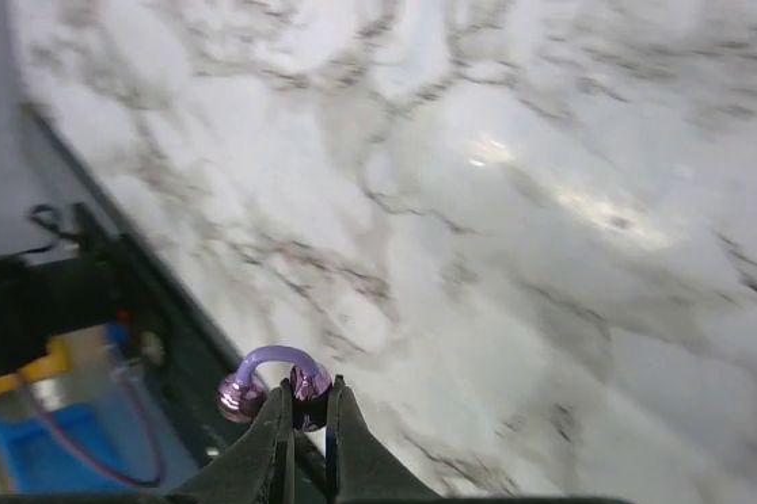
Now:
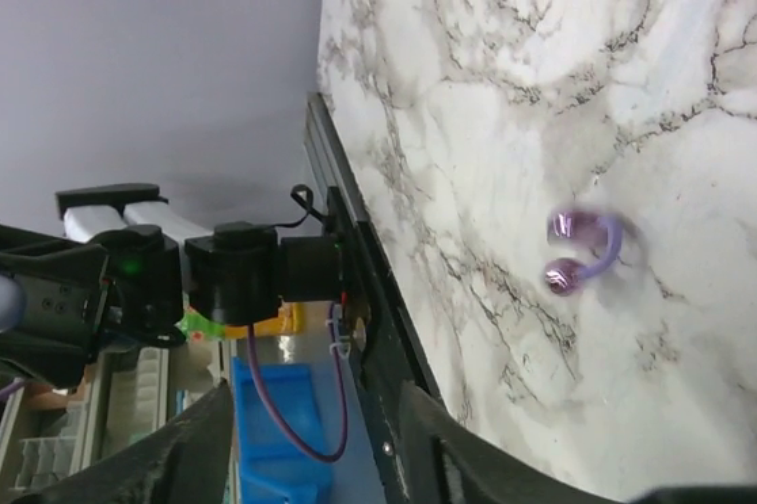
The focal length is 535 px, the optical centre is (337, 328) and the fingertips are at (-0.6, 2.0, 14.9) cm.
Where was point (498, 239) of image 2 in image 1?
[292, 217]
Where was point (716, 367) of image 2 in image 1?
[508, 277]
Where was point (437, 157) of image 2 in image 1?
[206, 152]
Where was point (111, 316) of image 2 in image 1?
out of view
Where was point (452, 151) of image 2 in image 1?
[223, 143]
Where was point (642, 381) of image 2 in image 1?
[452, 305]
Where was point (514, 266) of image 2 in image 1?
[314, 239]
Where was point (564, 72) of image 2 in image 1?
[326, 59]
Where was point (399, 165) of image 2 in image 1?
[161, 167]
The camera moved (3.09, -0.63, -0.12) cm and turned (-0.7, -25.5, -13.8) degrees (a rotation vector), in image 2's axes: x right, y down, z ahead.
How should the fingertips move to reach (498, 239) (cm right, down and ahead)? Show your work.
Same point in image 1: (292, 217)
Lens distortion: small
Corrected for the turn = (292, 217) rotated by (0.7, 25.5, 13.8) degrees = (569, 224)
Shift in x = 569 - 498 = 71 px
Pixels from centre = 569 - 337 = 232 px
Depth = (focal length · move right - pixels from centre · move ahead) / shift = (535 · 3.09 - 232 · (-0.12)) / 71 = (1653.15 - (-27.84)) / 71 = 1680.99 / 71 = 23.7 cm
Right of the camera = (x - centre x) · depth / focal length = (498 - 337) · 23.7 / 535 = 7.1 cm
Down from the camera = (y - centre y) · depth / focal length = (239 - 328) · 23.7 / 535 = -3.9 cm
Offset = (right, down, depth) - fingertips = (7.1, -3.9, 23.7) - (-0.6, 2.0, 14.9) = (7.7, -5.9, 8.8) cm
Between the fingers? no
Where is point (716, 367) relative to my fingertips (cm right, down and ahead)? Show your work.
Same point in image 1: (508, 277)
Lens distortion: small
Corrected for the turn = (508, 277) rotated by (0.7, 25.5, 13.8) degrees = (849, 344)
Shift in x = 849 - 716 = 133 px
Pixels from centre = 849 - 337 = 512 px
Depth = (focal length · move right - pixels from centre · move ahead) / shift = (535 · 3.09 - 512 · (-0.12)) / 133 = (1653.15 - (-61.44)) / 133 = 1714.59 / 133 = 12.9 cm
Right of the camera ≈ 9.3 cm
Down from the camera ≈ 1.0 cm
Offset = (right, down, depth) - fingertips = (9.3, 1.0, 12.9) - (-0.6, 2.0, 14.9) = (9.9, -1.0, -2.0) cm
Between the fingers? no
